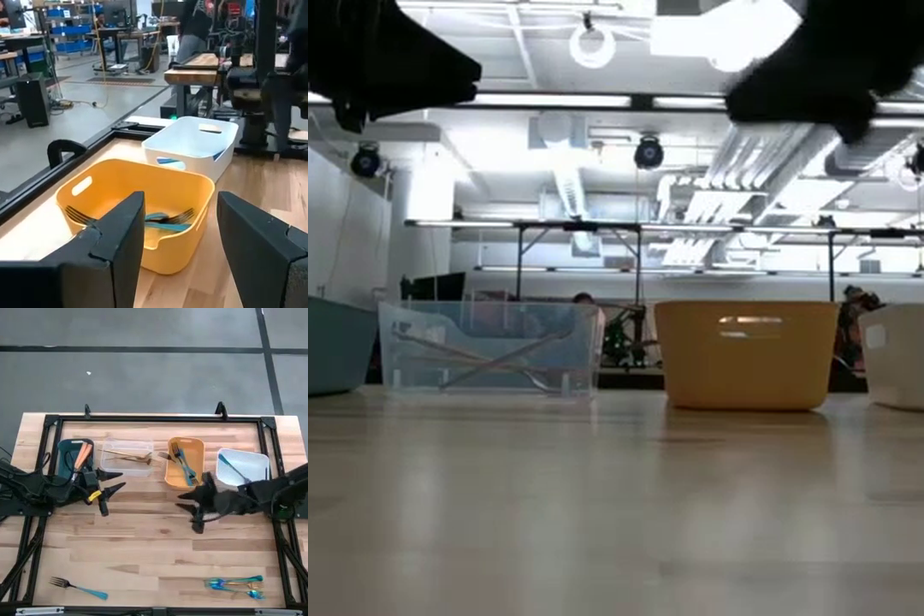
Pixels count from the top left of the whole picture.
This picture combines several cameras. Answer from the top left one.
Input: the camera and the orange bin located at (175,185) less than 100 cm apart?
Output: Yes.
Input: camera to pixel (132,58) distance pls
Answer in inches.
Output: 224.1 in.
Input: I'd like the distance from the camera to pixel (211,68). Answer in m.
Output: 1.735 m.
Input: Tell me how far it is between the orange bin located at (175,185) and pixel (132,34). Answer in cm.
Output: 530.0 cm.
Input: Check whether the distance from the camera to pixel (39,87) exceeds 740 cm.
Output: No.
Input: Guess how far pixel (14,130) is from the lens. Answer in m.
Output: 3.485 m.
